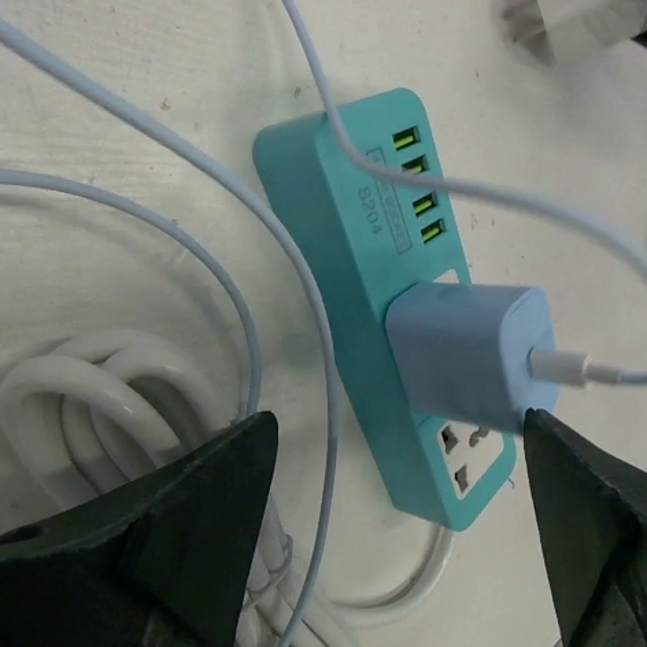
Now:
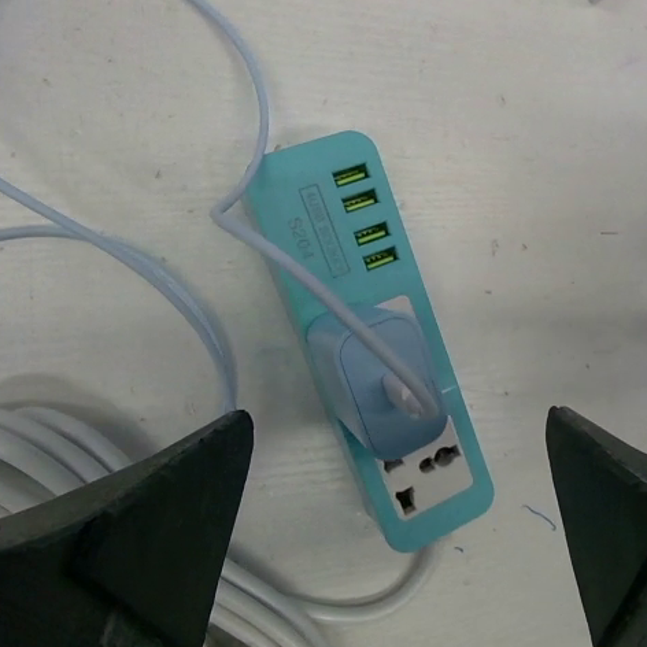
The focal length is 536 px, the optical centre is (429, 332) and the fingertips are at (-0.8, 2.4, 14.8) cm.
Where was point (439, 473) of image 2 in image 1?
[481, 445]
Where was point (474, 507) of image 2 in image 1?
[502, 474]
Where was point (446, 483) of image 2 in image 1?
[485, 454]
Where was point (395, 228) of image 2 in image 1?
[441, 199]
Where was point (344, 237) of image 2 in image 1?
[405, 209]
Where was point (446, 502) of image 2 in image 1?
[485, 473]
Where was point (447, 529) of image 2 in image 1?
[484, 503]
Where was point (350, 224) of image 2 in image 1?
[409, 193]
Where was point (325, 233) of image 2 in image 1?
[390, 204]
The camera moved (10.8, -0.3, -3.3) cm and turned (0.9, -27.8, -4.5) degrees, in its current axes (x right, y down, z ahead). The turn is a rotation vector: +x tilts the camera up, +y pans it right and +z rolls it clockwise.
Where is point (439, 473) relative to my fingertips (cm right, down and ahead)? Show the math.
Same point in image 1: (481, 445)
Lens distortion: small
Corrected for the turn = (481, 445) rotated by (-0.9, 27.8, 4.5) degrees = (770, 492)
Shift in x = 770 - 439 = 331 px
Pixels from centre = 770 - 429 = 341 px
Depth = (focal length * move right - pixels from centre * move ahead) / shift = (536 * 10.8 - 341 * (-3.3)) / 331 = (5788.8 - (-1125.3)) / 331 = 6914.1 / 331 = 20.9 cm
Right of the camera = (x - centre x) * depth / focal length = (439 - 429) * 20.9 / 536 = 0.4 cm
Down from the camera = (y - centre y) * depth / focal length = (473 - 332) * 20.9 / 536 = 5.5 cm
Offset = (right, down, depth) - fingertips = (0.4, 5.5, 20.9) - (-0.8, 2.4, 14.8) = (1.2, 3.1, 6.1) cm
Between the fingers? no
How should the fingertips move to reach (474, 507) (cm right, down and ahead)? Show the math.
Same point in image 1: (502, 474)
Lens distortion: small
Corrected for the turn = (502, 474) rotated by (-0.9, 27.8, 4.5) degrees = (797, 533)
Shift in x = 797 - 474 = 323 px
Pixels from centre = 797 - 429 = 368 px
Depth = (focal length * move right - pixels from centre * move ahead) / shift = (536 * 10.8 - 368 * (-3.3)) / 323 = (5788.8 - (-1214.4)) / 323 = 7003.2 / 323 = 21.7 cm
Right of the camera = (x - centre x) * depth / focal length = (474 - 429) * 21.7 / 536 = 1.8 cm
Down from the camera = (y - centre y) * depth / focal length = (507 - 332) * 21.7 / 536 = 7.1 cm
Offset = (right, down, depth) - fingertips = (1.8, 7.1, 21.7) - (-0.8, 2.4, 14.8) = (2.6, 4.7, 6.9) cm
Between the fingers? no
